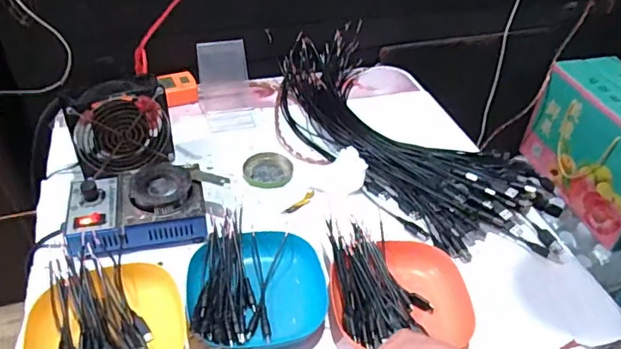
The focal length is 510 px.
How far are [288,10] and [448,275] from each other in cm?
51.1

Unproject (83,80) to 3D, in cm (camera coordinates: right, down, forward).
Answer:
(-34.1, -14.2, 77.2)

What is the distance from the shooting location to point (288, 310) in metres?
0.523

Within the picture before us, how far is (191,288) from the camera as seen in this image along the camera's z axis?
0.514 m

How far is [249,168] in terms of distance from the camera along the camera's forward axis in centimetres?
69.6

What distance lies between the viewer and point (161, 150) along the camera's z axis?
0.697 metres

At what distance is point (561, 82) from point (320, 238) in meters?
0.732

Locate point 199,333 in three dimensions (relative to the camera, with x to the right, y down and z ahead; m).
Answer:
(-0.101, 0.146, 0.471)

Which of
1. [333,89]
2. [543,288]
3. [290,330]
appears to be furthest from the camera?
[333,89]

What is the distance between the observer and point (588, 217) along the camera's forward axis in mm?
1044

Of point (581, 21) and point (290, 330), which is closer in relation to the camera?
point (290, 330)

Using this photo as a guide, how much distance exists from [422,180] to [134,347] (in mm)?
399

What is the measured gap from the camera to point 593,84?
1.019 m

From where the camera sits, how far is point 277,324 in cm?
51.3

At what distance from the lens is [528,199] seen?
64.7 centimetres

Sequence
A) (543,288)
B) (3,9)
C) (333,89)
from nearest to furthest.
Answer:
(543,288) < (3,9) < (333,89)

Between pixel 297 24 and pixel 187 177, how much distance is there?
0.380m

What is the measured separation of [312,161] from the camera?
2.346ft

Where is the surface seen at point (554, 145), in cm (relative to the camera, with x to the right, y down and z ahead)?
(52.8, -6.2, 111.1)

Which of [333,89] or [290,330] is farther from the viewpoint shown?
[333,89]

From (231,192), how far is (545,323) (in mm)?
395

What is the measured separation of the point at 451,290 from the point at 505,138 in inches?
30.18
